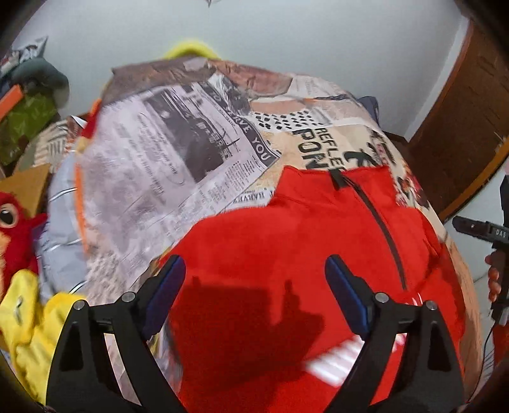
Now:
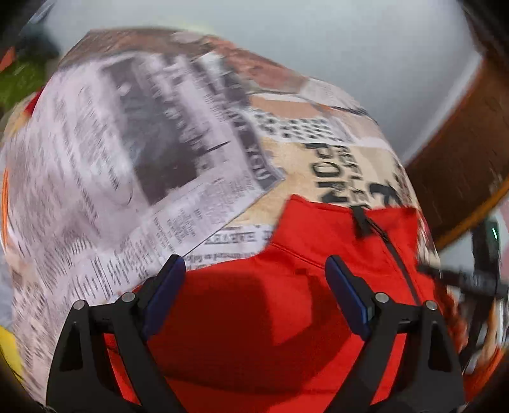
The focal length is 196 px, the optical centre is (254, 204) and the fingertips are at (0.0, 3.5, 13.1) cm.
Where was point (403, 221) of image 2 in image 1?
[374, 176]
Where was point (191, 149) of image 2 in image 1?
[217, 146]
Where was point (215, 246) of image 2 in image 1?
[239, 203]
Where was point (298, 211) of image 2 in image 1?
[291, 176]
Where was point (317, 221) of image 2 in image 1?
[305, 182]
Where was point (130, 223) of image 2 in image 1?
[185, 195]
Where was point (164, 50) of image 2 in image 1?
[184, 79]
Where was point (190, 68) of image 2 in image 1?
[205, 90]
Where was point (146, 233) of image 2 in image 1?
[195, 200]
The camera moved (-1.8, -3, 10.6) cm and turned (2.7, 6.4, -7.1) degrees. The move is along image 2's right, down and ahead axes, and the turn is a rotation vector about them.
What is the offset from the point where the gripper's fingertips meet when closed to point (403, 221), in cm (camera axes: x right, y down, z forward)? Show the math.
Match in image 1: (374, 176)
Lens distortion: too large to triangulate
Depth by eye ≈ 18.9 cm
Right of the camera ≈ 18.3 cm
Down from the camera ≈ 2.1 cm
Offset = (right, down, depth) - fingertips = (18.3, 2.1, 18.9) - (0.0, 3.5, 13.1) = (18.3, -1.4, 5.8) cm
If I closed now, would that point be between the fingertips? no
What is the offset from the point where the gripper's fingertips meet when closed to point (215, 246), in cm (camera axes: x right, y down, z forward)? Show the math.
Match in image 1: (239, 203)
Lens distortion: small
Without the rotation = (239, 203) rotated by (-2.7, -6.4, 7.1) degrees = (216, 209)
Parallax in y = 209 - 246 = -37 px
Pixels from centre = 209 - 204 = 5 px
Depth = (focal length * move down - pixels from centre * move ahead) / parallax = (196 * (-3) - 5 * 10.6) / (-37) = (-588 - 53) / (-37) = -641 / (-37) = 17.3 cm
Right of the camera = (x - centre x) * depth / focal length = (215 - 254) * 17.3 / 196 = -3.4 cm
Down from the camera = (y - centre y) * depth / focal length = (246 - 204) * 17.3 / 196 = 3.7 cm
Offset = (right, down, depth) - fingertips = (-3.4, 3.7, 17.3) - (0.0, 3.5, 13.1) = (-3.4, 0.2, 4.2) cm
If I closed now, would that point be between the fingertips? no
